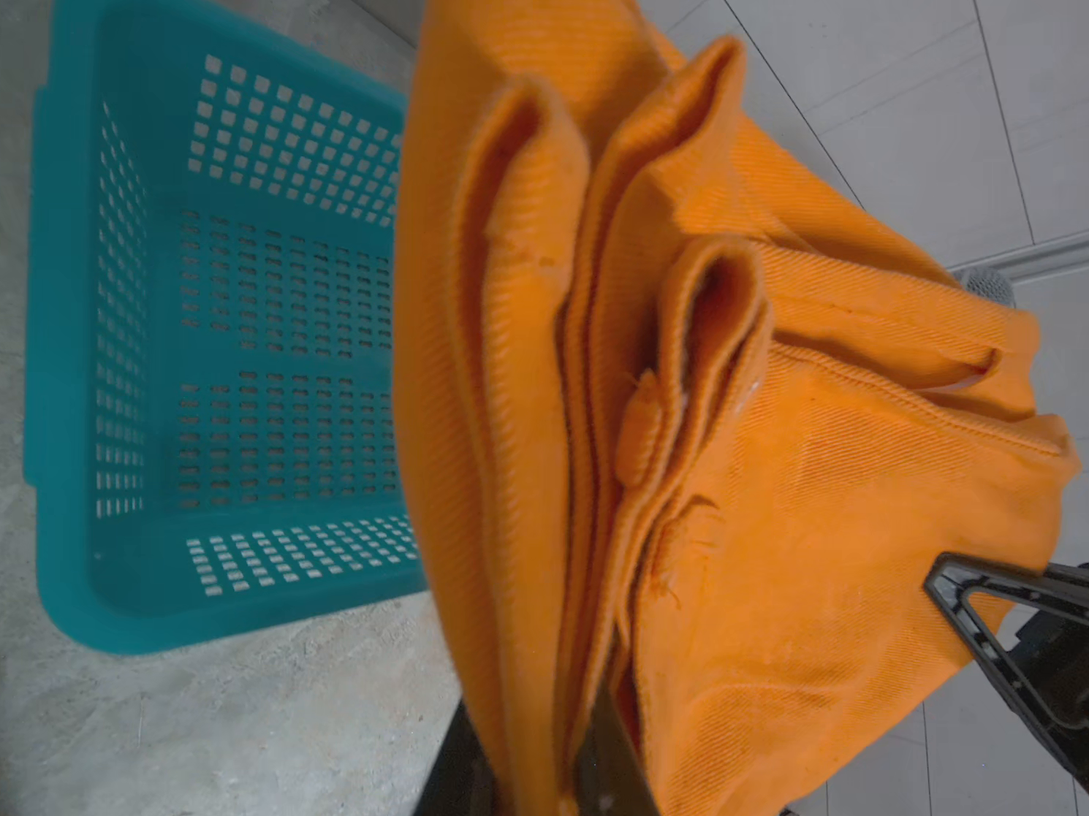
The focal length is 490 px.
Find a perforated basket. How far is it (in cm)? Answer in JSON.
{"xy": [213, 449], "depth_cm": 29.1}
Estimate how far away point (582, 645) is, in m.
0.077
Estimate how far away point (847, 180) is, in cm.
55.3
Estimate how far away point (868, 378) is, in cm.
16.9
